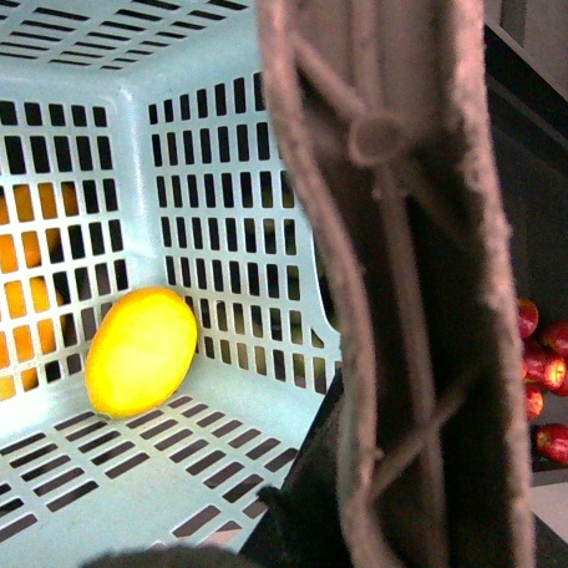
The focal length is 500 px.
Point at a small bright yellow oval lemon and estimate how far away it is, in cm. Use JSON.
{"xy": [141, 353], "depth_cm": 29.6}
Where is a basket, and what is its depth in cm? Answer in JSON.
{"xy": [108, 82], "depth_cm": 30.3}
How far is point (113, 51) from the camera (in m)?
0.26
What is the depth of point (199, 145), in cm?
29.2
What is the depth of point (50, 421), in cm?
29.8
